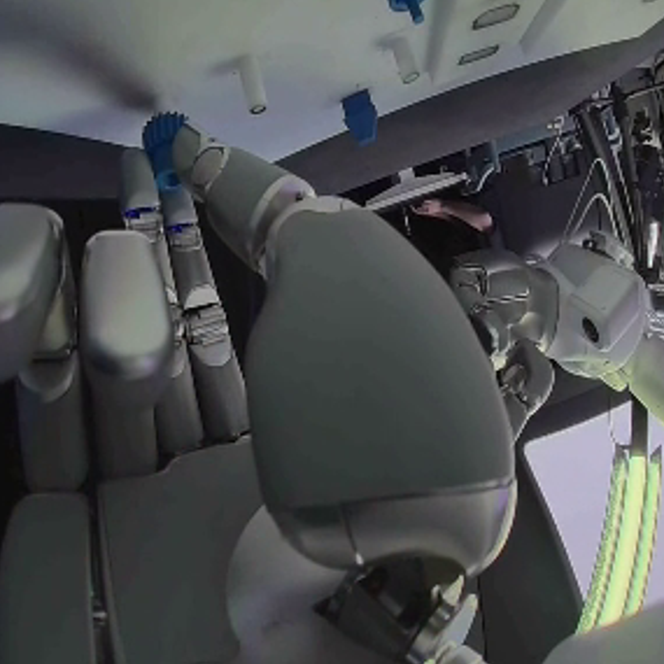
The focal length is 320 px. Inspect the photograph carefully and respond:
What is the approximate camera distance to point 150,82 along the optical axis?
9.3 centimetres

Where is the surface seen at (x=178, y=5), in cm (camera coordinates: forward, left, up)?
(6.5, 4.3, 7.9)

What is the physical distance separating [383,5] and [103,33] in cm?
10.7

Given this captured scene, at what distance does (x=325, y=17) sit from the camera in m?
0.098

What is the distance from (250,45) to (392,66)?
93 mm

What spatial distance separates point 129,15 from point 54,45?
26 mm

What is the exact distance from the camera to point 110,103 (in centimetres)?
9.2

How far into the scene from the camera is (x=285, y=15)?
8.9 centimetres

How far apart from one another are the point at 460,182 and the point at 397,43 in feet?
4.890

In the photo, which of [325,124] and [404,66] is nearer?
[404,66]

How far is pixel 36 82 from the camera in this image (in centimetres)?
5.9

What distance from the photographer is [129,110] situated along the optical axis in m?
0.103

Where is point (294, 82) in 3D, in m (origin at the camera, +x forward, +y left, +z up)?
(0.142, 0.016, 0.103)

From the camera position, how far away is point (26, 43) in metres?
0.044

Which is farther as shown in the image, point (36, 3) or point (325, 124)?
point (325, 124)

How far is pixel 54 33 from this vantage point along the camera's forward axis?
0.048m

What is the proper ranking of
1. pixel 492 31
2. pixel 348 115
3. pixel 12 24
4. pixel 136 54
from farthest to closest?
1. pixel 348 115
2. pixel 492 31
3. pixel 136 54
4. pixel 12 24

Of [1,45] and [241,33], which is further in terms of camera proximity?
[241,33]

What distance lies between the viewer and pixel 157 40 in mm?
74

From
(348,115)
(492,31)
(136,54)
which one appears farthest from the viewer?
(348,115)

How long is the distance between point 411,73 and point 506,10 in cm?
5.6

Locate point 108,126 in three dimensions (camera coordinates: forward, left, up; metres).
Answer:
(0.106, 0.101, 0.074)

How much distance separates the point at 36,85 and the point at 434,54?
0.634 feet
